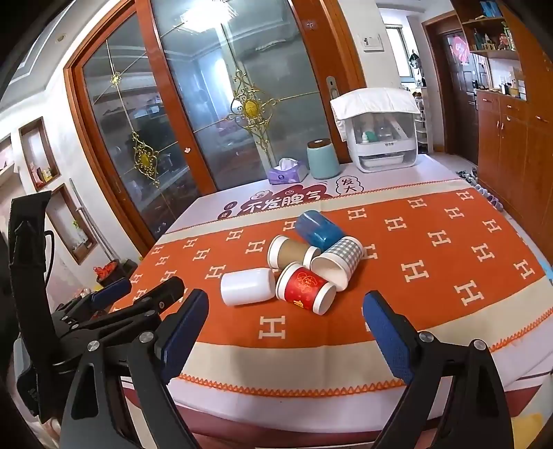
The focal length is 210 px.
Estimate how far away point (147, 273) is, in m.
0.622
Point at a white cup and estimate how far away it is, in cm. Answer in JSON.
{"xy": [248, 286], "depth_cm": 37.9}
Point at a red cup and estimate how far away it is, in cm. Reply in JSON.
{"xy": [300, 287], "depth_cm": 33.4}
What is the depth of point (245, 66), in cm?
74.6
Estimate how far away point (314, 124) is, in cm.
90.2
